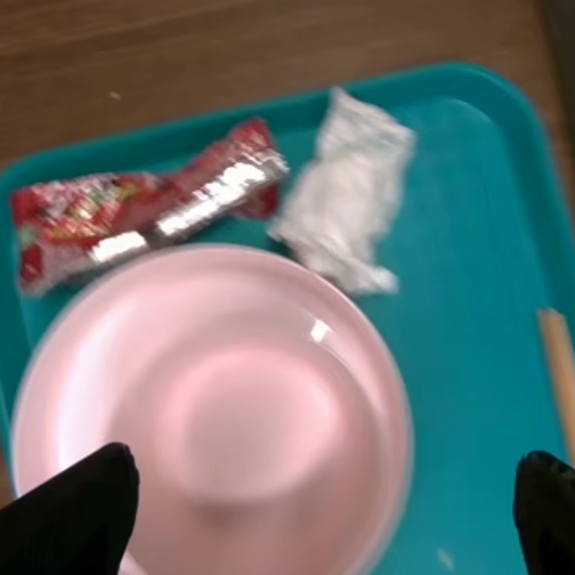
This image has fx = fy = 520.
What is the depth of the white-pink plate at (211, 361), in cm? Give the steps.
Real size ~ 18.2 cm
Opposite edges: (16, 410), (408, 410)
Size in the image = 408 - 16 = 392 px
Depth = focal length * real size / size in the image = 520 * 18.2 / 392 = 24.1 cm
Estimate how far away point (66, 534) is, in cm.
7.0
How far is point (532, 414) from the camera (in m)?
0.276
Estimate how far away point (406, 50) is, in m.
0.290
